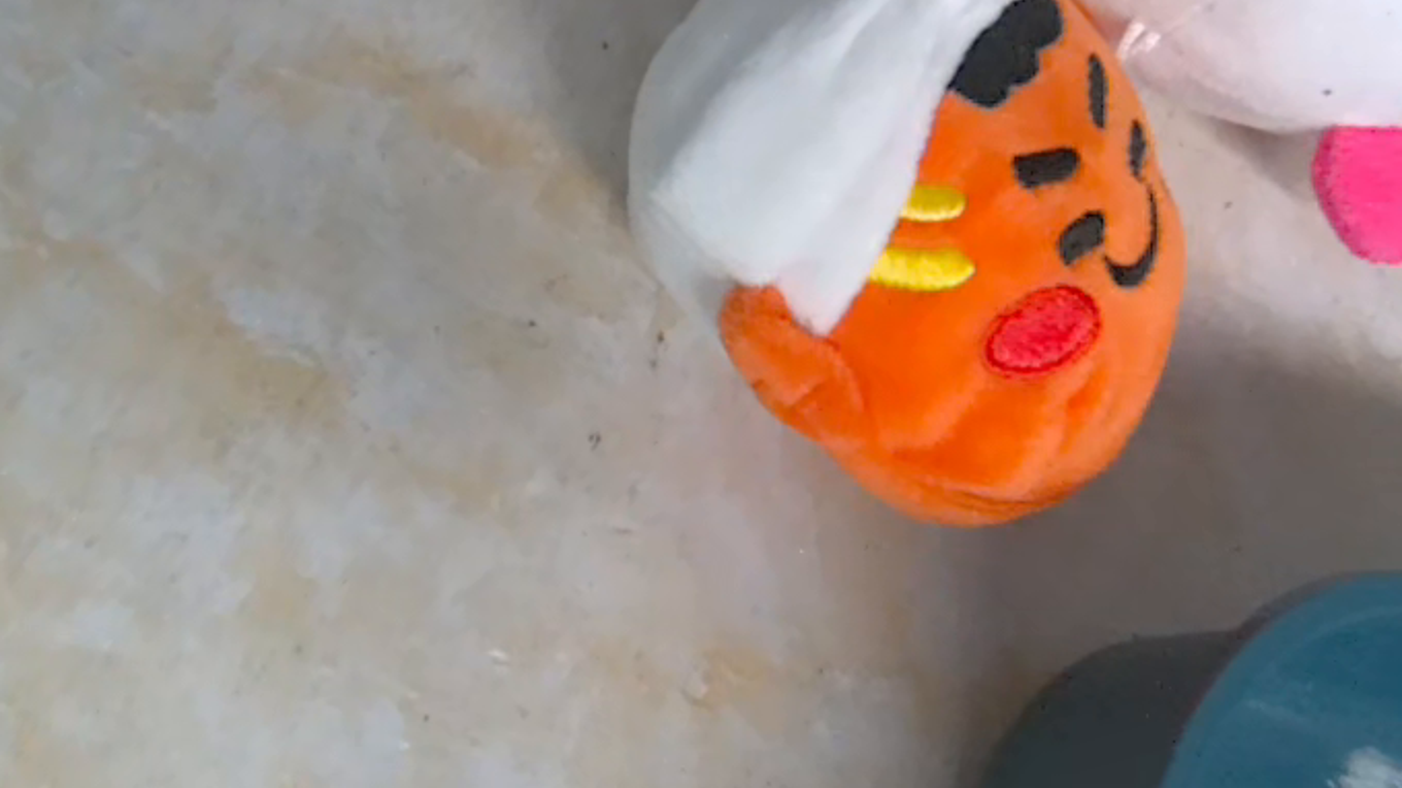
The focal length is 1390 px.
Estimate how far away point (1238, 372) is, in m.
0.274
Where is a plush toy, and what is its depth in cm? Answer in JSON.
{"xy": [899, 201], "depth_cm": 18.8}
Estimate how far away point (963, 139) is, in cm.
19.1
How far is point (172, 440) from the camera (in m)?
0.209
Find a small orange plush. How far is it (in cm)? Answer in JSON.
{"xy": [982, 374], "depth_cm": 19.4}
